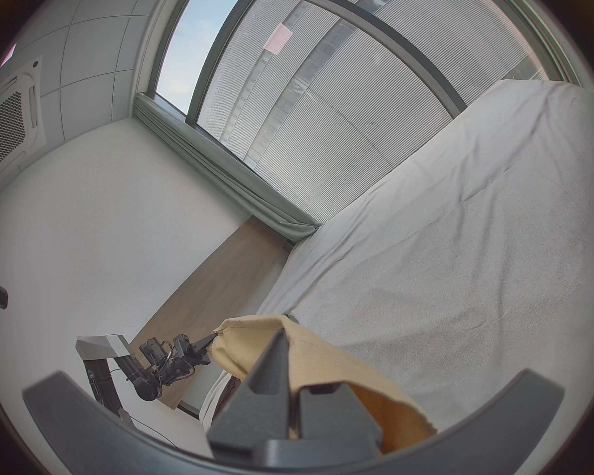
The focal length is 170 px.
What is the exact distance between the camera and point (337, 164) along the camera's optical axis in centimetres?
116.5

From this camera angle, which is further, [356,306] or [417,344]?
[356,306]

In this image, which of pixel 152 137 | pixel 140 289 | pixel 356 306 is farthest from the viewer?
pixel 152 137

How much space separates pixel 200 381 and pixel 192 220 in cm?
108.9

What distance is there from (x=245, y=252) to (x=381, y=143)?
125.0 cm

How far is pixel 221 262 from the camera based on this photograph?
44.00 inches

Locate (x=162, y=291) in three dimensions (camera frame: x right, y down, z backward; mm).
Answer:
(-805, 319, -811)

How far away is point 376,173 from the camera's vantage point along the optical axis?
3.575 feet

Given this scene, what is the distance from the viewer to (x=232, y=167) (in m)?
1.265

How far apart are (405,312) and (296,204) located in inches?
50.39

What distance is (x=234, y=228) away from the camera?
1.364m

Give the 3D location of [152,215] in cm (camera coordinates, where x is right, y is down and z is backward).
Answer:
(-104.7, -16.2, -98.8)

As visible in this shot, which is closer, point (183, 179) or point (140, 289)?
point (140, 289)

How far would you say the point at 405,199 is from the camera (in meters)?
0.580

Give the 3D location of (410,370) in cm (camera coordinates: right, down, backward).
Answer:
(18.4, 21.2, -19.5)

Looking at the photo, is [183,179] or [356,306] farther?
[183,179]

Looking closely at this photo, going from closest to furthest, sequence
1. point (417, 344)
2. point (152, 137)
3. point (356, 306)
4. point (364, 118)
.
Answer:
point (417, 344), point (356, 306), point (364, 118), point (152, 137)

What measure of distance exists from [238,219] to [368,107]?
130.9cm

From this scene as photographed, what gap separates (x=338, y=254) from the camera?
73.0cm

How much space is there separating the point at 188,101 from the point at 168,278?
169.1 cm

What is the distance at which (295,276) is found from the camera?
954 mm

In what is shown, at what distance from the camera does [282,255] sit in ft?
4.976

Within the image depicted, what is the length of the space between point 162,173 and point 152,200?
0.340 m
